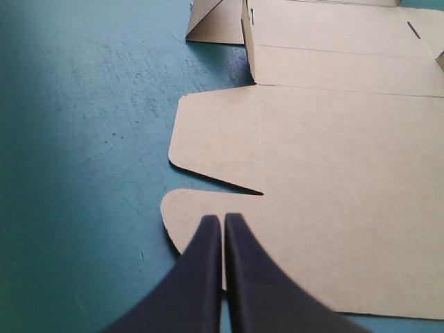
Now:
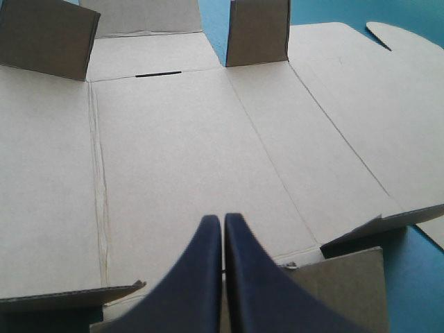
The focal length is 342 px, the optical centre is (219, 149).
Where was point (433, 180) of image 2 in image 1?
out of view
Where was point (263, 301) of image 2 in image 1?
on the gripper
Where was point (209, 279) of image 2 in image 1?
on the gripper
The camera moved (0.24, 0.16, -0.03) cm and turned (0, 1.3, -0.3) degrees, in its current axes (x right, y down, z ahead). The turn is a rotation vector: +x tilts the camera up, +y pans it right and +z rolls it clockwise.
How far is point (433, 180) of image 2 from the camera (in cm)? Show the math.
In image 1: out of view, so can't triangulate
Depth by eye ≈ 37.4 cm
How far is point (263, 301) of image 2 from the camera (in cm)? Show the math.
In image 1: it moves with the camera, so can't triangulate
Depth by eye ≈ 6.8 cm
